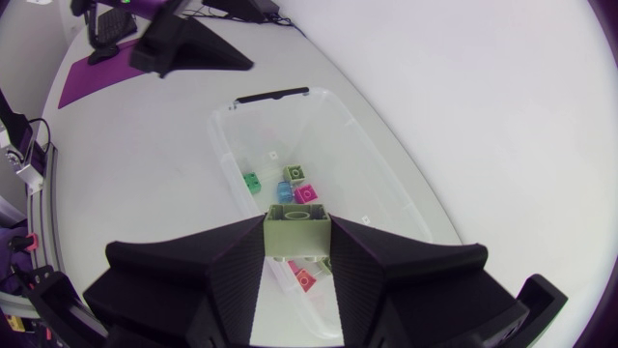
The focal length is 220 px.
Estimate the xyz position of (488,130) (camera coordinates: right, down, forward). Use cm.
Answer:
(44.3, -7.8, 37.3)

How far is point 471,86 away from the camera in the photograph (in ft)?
1.23

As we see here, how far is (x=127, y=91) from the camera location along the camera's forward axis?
0.41 m

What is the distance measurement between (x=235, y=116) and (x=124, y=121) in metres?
0.33

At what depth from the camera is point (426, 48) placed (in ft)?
1.44

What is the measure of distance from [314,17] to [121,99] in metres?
0.71

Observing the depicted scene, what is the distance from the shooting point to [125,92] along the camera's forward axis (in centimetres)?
40.3

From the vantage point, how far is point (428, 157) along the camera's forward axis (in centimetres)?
54.3

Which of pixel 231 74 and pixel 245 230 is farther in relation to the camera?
pixel 231 74

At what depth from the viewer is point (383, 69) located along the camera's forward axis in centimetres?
57.2

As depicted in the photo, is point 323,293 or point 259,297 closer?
point 259,297

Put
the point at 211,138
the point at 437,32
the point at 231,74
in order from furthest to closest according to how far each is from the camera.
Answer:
1. the point at 231,74
2. the point at 437,32
3. the point at 211,138

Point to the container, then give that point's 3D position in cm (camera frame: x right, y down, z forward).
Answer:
[224,156], at (-7.7, -0.7, 21.4)

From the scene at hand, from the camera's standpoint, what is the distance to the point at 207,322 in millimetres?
35

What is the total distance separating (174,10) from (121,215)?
0.34m

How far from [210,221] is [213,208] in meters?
0.03

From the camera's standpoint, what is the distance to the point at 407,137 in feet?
1.92

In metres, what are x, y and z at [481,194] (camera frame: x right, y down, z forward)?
(0.470, 0.083, 0.423)
